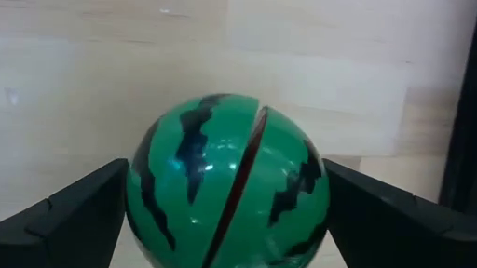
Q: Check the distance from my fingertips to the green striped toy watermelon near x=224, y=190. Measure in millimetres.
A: About 36 mm from the green striped toy watermelon near x=224, y=190.
